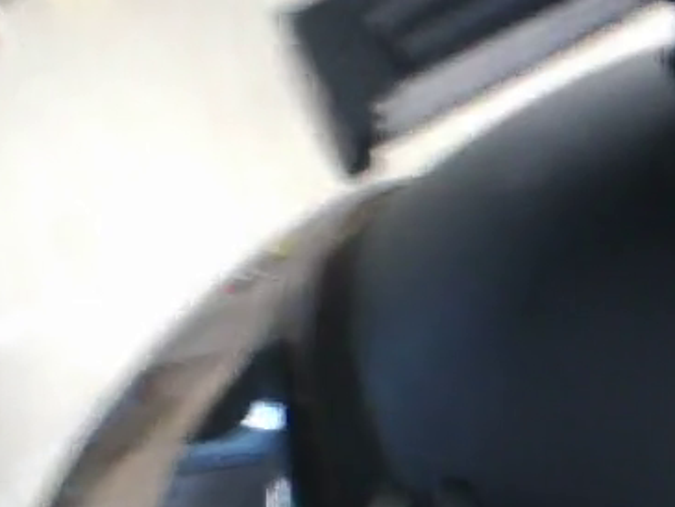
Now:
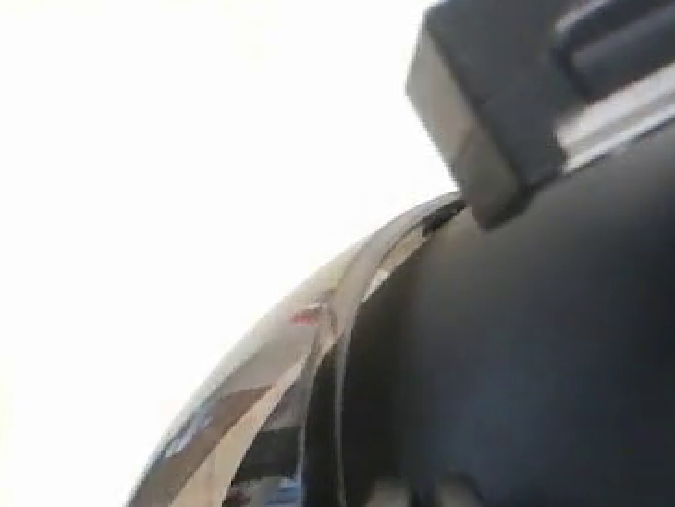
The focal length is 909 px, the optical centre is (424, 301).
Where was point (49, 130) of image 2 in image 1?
[68, 178]
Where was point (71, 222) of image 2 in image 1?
[86, 263]
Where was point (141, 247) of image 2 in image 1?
[151, 284]
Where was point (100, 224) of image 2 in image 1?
[113, 264]
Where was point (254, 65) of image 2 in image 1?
[261, 115]
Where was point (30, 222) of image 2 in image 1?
[48, 264]
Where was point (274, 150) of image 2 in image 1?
[279, 192]
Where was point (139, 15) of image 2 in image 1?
[155, 72]
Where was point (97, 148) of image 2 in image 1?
[112, 194]
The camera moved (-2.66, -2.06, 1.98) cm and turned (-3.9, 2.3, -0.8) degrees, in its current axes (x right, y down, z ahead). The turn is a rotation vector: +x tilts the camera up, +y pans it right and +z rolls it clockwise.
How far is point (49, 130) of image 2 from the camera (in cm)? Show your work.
Same point in image 1: (68, 178)
Lens distortion: small
Corrected for the turn = (68, 178) rotated by (3.9, -2.3, 0.8) degrees = (23, 106)
Disparity in x = 23 − 49 = -26 px
Pixels from centre = 23 − 424 = -401 px
Depth = (focal length × move right − pixels from centre × move ahead) ÷ disparity = (909 × (-2.66) − (-401) × 1.98) ÷ (-26) = (-2417.94 − (-793.98)) ÷ (-26) = -1623.96 ÷ (-26) = 62.5 cm
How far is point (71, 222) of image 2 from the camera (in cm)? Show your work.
Same point in image 1: (86, 263)
Lens distortion: small
Corrected for the turn = (86, 263) rotated by (3.9, -2.3, 0.8) degrees = (43, 195)
Disparity in x = 43 − 71 = -28 px
Pixels from centre = 43 − 424 = -381 px
Depth = (focal length × move right − pixels from centre × move ahead) ÷ disparity = (909 × (-2.66) − (-381) × 1.98) ÷ (-28) = (-2417.94 − (-754.38)) ÷ (-28) = -1663.56 ÷ (-28) = 59.4 cm
